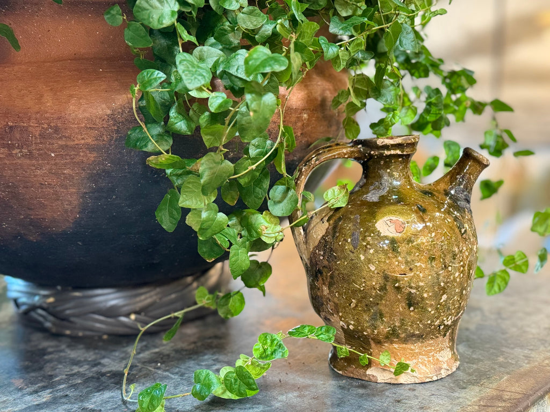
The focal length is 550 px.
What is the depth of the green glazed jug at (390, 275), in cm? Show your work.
Edge pixels: (396, 136), (396, 384)
True size ≈ 26.4 cm
Size in the image = 384 - 136 = 248 px
Distance = focal length × true size / size in the image = 550 × 26.4 / 248 = 58.5 cm
